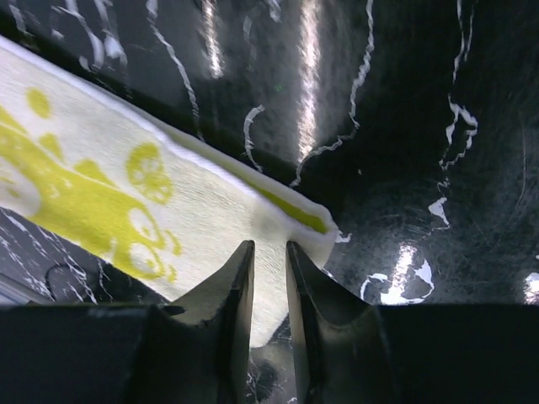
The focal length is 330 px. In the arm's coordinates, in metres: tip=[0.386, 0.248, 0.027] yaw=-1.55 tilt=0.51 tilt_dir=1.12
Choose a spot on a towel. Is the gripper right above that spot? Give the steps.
Towel: pixel (122, 184)
Where the gripper would land: (270, 246)
Offset right in the picture ≈ -0.083 m
Offset up in the picture ≈ 0.013 m
Picture right, in the arm's axes = (cos(yaw), sin(yaw)) = (cos(-1.55), sin(-1.55)) = (0.021, -1.000)
Picture up, in the arm's axes = (-sin(yaw), cos(yaw)) = (1.000, 0.021)
Move = offset right × picture right + offset up × picture up = -0.083 × (0.021, -1.000) + 0.013 × (1.000, 0.021) = (0.011, 0.083) m
New position = tip + move = (0.386, 0.248) + (0.011, 0.083) = (0.397, 0.331) m
Distance to move = √(0.011² + 0.083²) = 0.084 m
Lined up (within 0.02 m)? 0.084 ≥ 0.02, so no
